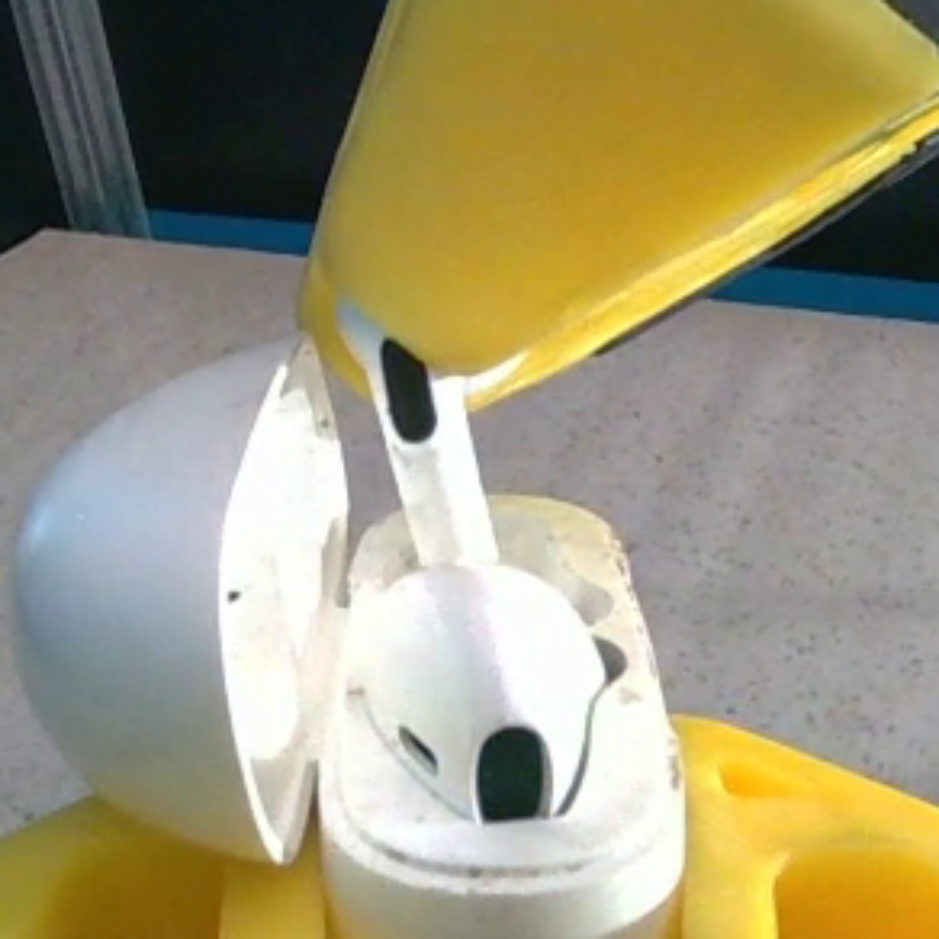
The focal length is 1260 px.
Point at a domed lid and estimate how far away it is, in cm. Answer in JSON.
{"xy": [152, 641], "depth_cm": 6.1}
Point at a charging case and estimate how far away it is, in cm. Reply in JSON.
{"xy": [506, 930], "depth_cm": 6.0}
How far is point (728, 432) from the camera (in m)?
0.533
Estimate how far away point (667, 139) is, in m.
0.079
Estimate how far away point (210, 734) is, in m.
0.061
